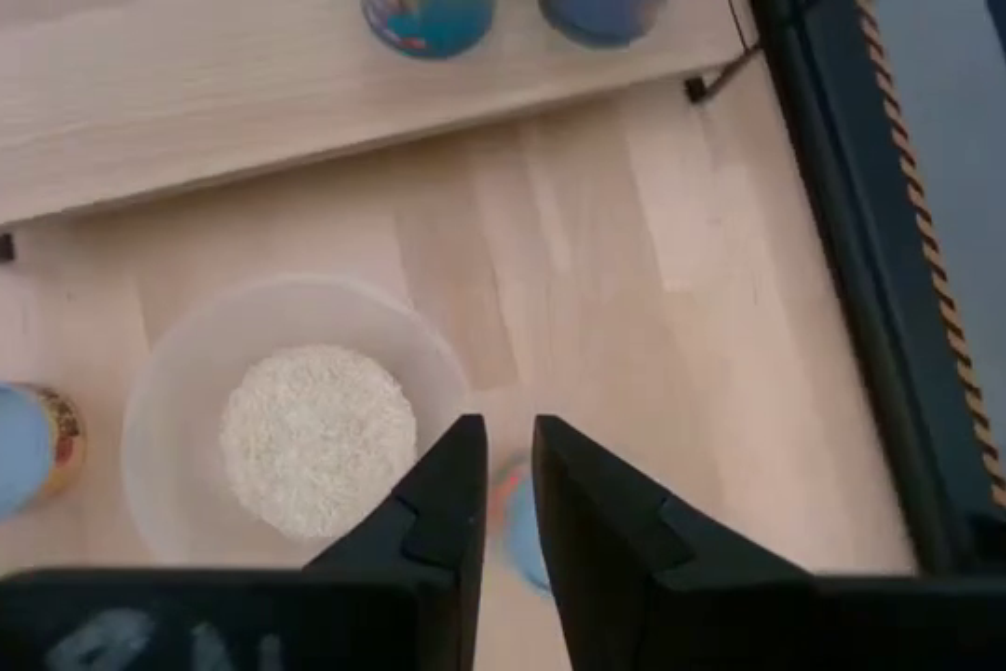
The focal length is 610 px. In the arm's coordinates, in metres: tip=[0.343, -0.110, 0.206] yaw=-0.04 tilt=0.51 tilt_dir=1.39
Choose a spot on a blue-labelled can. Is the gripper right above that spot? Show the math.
Blue-labelled can: pixel (623, 27)
Going straight down, the gripper lands at: (438, 425)
Offset right in the image ~ 0.085 m
Offset up in the image ~ 0.194 m
Image right, in the arm's axes = (cos(yaw), sin(yaw)) = (cos(-0.04), sin(-0.04)) = (0.999, -0.040)
Image up, in the arm's axes = (-sin(yaw), cos(yaw)) = (0.040, 0.999)
Move = offset right * image right + offset up * image up = 0.085 * (0.999, -0.040) + 0.194 * (0.040, 0.999) = (0.093, 0.190) m
New position = tip + move = (0.343, -0.110) + (0.093, 0.190) = (0.436, 0.080) m
Length of the move = sqrt(0.093**2 + 0.190**2) = 0.212 m
Lined up (within 0.02 m)? 0.212 >= 0.02, so no
